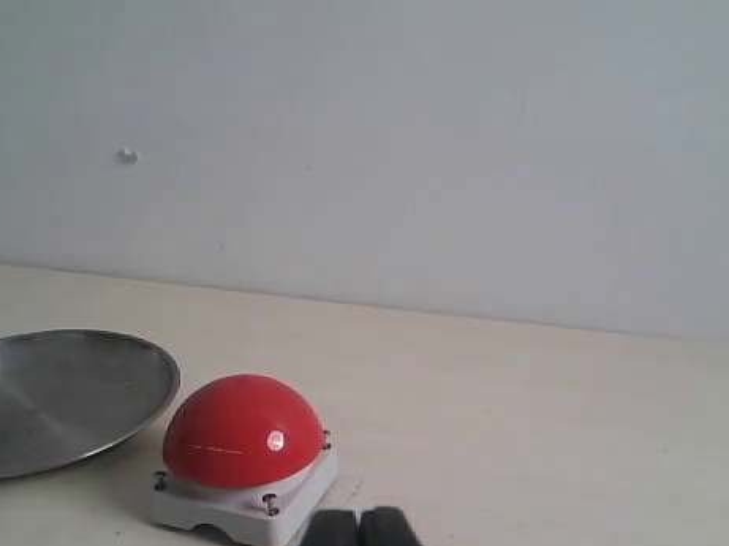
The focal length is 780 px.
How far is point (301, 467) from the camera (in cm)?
43.3
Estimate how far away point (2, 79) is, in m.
0.768
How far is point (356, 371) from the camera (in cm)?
62.6
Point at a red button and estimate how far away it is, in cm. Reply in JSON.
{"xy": [245, 431], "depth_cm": 42.0}
